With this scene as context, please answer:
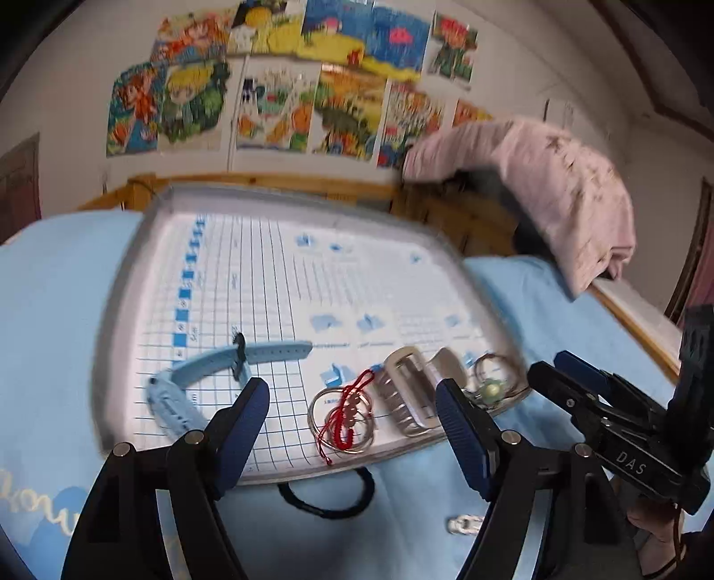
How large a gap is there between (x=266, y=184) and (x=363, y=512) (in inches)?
38.86

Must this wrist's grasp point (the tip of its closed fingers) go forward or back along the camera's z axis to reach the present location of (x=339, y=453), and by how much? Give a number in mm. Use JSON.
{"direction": "forward", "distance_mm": 25}

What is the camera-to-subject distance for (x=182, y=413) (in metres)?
0.101

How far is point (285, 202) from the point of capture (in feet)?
0.919

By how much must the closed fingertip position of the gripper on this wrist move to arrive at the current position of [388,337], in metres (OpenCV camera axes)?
(0.031, -0.012, 0.105)

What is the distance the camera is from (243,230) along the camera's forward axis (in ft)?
0.828

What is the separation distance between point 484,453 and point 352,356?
14.9 centimetres

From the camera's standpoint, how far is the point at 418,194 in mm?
984

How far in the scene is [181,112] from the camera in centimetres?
63.3

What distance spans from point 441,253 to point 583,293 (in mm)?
319

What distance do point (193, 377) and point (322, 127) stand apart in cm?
99.8

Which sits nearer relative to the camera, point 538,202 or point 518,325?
point 518,325

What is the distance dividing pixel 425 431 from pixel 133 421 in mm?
183

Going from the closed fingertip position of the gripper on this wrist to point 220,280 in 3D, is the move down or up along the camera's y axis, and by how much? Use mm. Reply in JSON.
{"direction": "up", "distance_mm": 59}

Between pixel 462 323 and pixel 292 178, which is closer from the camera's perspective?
pixel 462 323

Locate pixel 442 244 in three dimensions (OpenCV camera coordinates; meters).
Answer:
(0.126, -0.093, 0.362)

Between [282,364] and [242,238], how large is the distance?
137 mm

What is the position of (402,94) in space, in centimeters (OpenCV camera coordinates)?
(19.6, -84.8, 81.9)

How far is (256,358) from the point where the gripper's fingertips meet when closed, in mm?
72

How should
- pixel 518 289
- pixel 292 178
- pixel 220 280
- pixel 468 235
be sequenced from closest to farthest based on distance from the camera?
pixel 220 280
pixel 518 289
pixel 468 235
pixel 292 178

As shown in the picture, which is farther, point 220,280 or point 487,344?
point 487,344

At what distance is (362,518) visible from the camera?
0.427 feet

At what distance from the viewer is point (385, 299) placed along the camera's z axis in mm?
269

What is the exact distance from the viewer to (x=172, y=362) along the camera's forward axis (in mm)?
146

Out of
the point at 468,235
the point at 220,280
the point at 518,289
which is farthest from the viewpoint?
the point at 468,235

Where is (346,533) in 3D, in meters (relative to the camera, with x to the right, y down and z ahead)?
(-0.004, 0.129, 0.120)

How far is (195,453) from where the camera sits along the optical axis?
0.204ft
